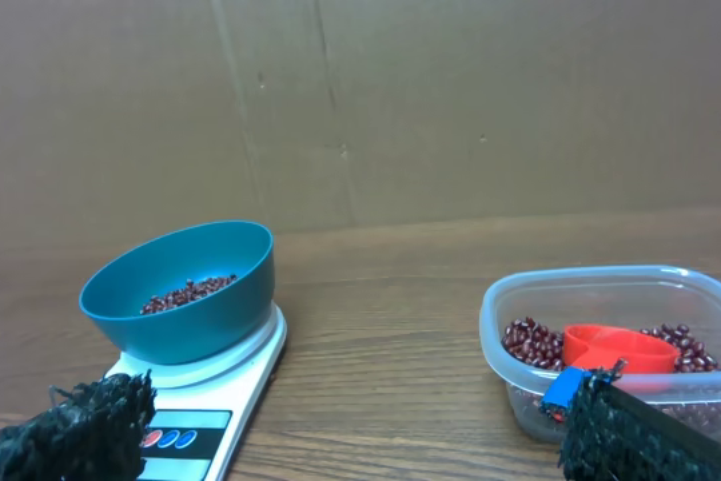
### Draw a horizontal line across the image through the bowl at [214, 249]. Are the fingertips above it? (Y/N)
N.

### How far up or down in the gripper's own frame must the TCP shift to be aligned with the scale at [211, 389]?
Shift 18.2 centimeters down.

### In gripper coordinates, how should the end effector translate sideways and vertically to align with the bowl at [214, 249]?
It's 16.0 centimeters left and 12.9 centimeters down in the gripper's frame.

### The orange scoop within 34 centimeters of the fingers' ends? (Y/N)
Y

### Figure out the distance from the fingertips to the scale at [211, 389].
Around 29.1 centimeters, I'd say.

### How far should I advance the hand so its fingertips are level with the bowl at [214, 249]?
Around 33.9 centimeters forward.

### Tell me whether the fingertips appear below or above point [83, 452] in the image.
The fingertips appear above point [83, 452] in the image.

